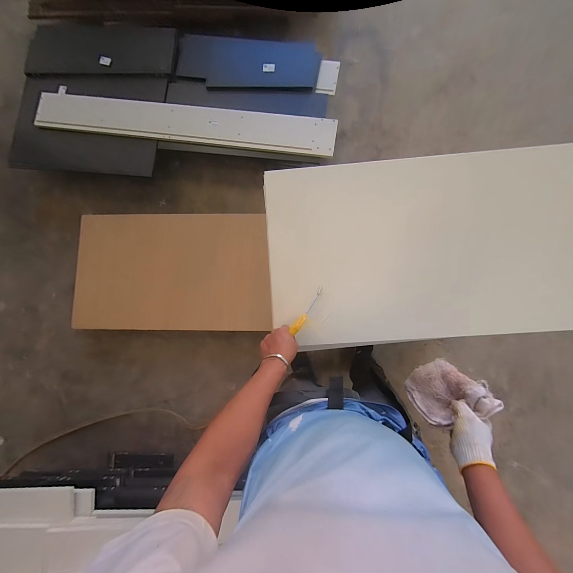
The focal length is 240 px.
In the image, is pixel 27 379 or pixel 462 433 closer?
pixel 462 433

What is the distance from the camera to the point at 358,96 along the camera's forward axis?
53.07 inches

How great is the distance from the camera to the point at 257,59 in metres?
1.201

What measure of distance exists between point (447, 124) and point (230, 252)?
137.0cm

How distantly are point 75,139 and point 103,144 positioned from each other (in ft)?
0.545

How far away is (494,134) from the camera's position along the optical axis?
1.237 meters

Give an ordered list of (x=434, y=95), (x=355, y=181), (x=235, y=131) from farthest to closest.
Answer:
(x=434, y=95), (x=235, y=131), (x=355, y=181)

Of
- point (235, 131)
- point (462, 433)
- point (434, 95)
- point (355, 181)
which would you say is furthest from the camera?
point (434, 95)

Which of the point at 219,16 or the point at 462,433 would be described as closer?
the point at 462,433

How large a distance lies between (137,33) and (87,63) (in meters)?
0.308

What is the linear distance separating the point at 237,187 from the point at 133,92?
72.3 centimetres

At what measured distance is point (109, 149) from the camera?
1.276m

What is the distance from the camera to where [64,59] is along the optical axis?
1.289 meters

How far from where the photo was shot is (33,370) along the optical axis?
1342 mm

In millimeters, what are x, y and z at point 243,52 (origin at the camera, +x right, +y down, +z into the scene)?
(-210, -1136, 1185)

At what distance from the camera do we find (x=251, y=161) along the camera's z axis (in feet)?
4.407

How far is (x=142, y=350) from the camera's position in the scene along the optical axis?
131.8 centimetres

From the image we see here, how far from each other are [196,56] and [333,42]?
79.5 centimetres

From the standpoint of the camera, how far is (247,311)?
122.1cm

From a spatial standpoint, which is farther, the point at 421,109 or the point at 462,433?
the point at 421,109

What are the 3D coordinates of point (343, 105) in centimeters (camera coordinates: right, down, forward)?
(32.0, -101.5, 136.9)

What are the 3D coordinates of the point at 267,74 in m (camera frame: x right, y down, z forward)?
(-0.096, -1.075, 1.234)

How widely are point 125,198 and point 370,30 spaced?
167.4 cm
